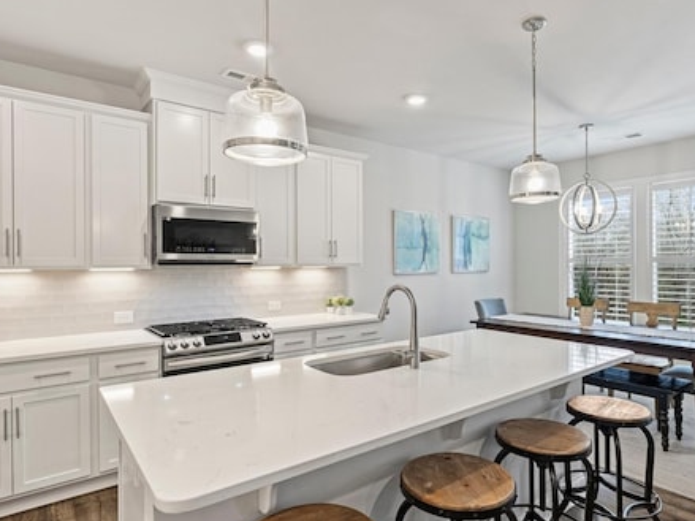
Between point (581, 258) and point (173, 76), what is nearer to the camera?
point (173, 76)

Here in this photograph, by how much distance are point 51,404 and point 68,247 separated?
970mm

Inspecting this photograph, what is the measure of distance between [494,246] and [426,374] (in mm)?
4709

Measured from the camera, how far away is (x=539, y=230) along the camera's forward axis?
6.26 meters

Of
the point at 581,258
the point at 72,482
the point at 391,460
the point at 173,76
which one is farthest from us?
the point at 581,258

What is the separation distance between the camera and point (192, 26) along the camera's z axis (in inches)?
105

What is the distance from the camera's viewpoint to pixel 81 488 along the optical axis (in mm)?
2901

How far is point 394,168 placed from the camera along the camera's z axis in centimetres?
522

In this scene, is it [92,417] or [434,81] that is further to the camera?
[434,81]

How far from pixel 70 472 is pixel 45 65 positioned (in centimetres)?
260

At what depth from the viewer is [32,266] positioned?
2.98 metres

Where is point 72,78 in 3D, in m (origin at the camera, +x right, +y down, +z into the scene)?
(-1.90, -1.27, 3.39)

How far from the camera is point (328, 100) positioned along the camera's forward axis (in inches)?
151

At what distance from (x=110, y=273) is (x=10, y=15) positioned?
1.64 metres

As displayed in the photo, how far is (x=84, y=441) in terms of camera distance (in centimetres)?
284

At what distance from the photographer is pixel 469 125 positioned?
14.5ft

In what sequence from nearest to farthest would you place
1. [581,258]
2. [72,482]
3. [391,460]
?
[391,460] < [72,482] < [581,258]

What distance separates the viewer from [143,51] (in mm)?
2988

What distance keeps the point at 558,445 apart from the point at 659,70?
2.76m

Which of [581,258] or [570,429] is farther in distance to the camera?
[581,258]

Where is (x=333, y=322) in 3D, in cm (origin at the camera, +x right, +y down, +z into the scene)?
(-11, 53, 395)

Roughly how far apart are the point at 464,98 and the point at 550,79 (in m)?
0.68

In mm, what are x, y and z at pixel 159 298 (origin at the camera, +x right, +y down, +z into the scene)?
(-1432, 297, 3648)
